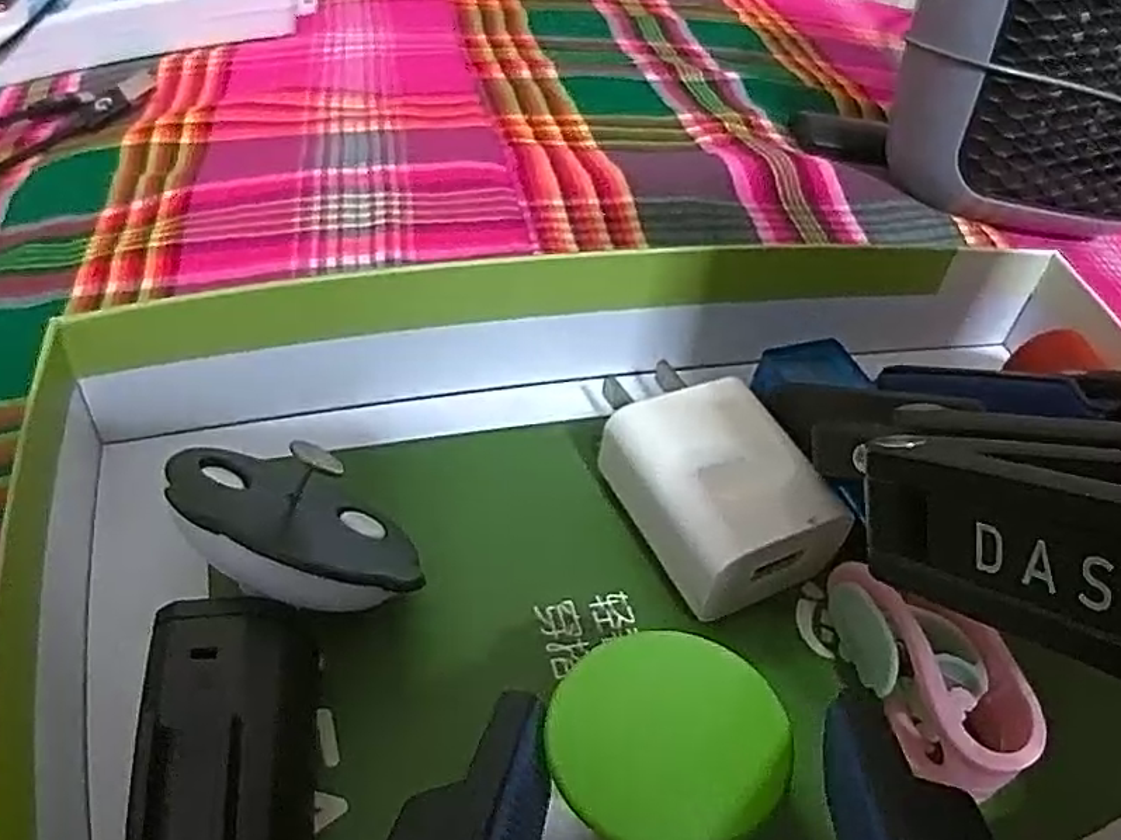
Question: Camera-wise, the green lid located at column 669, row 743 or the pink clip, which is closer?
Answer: the green lid

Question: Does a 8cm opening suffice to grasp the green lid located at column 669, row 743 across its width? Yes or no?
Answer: yes

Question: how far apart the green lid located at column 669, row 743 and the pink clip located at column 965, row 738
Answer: 5.3cm

